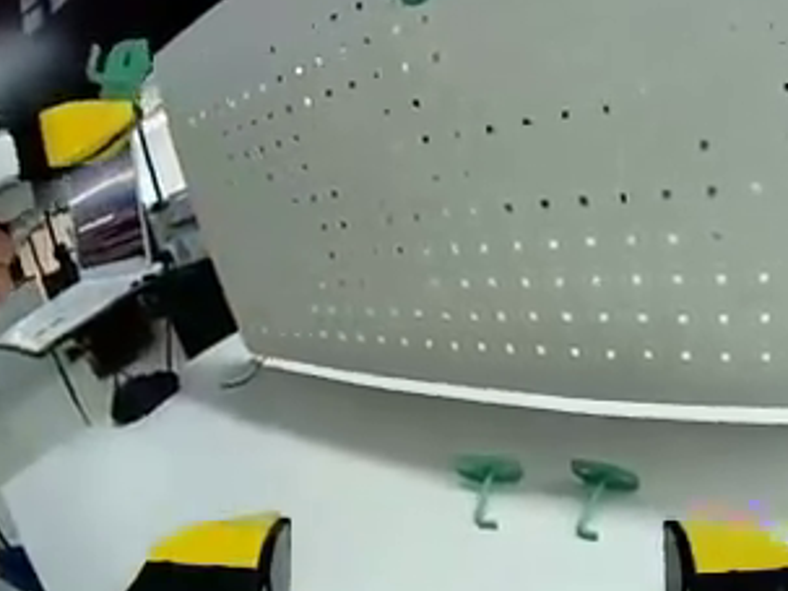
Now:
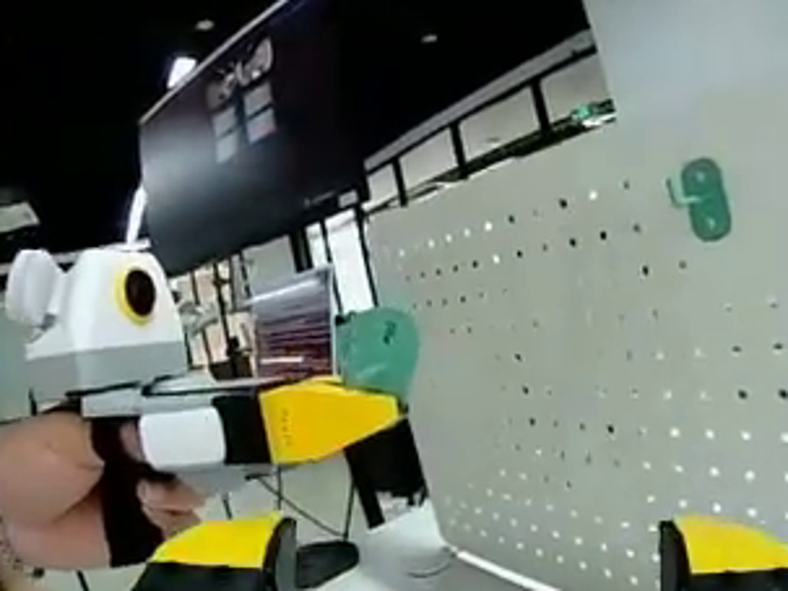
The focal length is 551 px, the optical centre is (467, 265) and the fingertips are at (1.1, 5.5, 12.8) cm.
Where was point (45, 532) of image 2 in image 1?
out of view
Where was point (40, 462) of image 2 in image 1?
out of view
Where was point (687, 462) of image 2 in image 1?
[459, 240]
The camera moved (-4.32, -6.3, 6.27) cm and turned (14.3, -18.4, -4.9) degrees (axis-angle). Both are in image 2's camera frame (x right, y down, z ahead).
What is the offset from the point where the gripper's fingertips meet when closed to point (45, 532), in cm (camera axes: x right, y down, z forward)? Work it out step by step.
Same point in image 1: out of view, so can't triangulate
Depth by eye ≈ 16.5 cm
Right of the camera ≈ -18.3 cm
Down from the camera ≈ 11.6 cm
From the fingertips = (right, down, depth) − fingertips = (-18.3, 11.6, 16.5) − (1.1, 5.5, 12.8) = (-19.4, 6.1, 3.7) cm
Between the fingers? no
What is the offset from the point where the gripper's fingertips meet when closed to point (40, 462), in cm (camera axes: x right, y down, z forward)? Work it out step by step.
Same point in image 1: out of view, so can't triangulate
Depth by eye ≈ 16.3 cm
Right of the camera ≈ -17.4 cm
Down from the camera ≈ 8.0 cm
From the fingertips = (right, down, depth) − fingertips = (-17.4, 8.0, 16.3) − (1.1, 5.5, 12.8) = (-18.5, 2.5, 3.5) cm
Between the fingers? no
